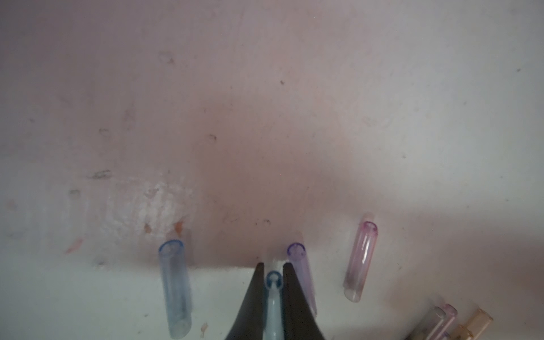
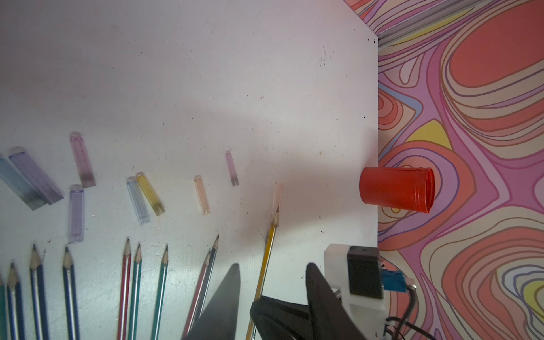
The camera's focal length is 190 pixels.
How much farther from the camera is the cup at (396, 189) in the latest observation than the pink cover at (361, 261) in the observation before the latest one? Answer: 0.360m
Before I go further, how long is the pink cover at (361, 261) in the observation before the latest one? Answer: roughly 0.052m
